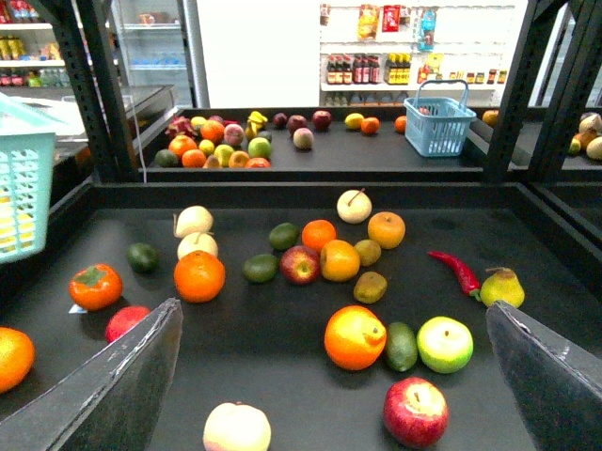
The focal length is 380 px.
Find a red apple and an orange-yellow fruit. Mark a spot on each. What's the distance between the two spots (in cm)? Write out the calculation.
Red apple: pixel (415, 412), depth ≈ 46.5 cm
Orange-yellow fruit: pixel (355, 336), depth ≈ 55.3 cm
Difference in the image plane ≈ 9.4 cm
Depth difference = 55.3 - 46.5 = 8.8 cm
Straight-line distance = √(difference in the image plane² + depth difference²) = √(9.4² + 8.8²) = 12.9 cm
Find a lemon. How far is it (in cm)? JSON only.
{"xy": [354, 121], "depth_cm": 168.5}
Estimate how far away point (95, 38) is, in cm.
87.3
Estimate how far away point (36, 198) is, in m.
0.513
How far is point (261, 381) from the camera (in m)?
0.575
